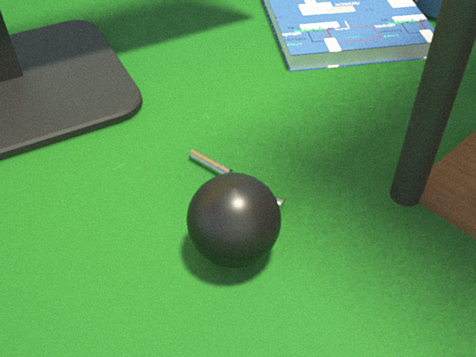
The camera's distance to the ball seen at (233,219) comes out to 11.5 in.
distance from the ball seen at (233,219) to the spot at pixel (457,210) is roughly 6.2 in
Given the spot at pixel (419,89) and the spot at pixel (236,24), the farther one from the lens is the spot at pixel (236,24).
Looking through the camera, the spot at pixel (255,349) is about 11.5 in away.
Looking at the spot at pixel (11,68) and the spot at pixel (382,231), the one further back is the spot at pixel (11,68).
The depth of the spot at pixel (457,210) is 13.8 in.
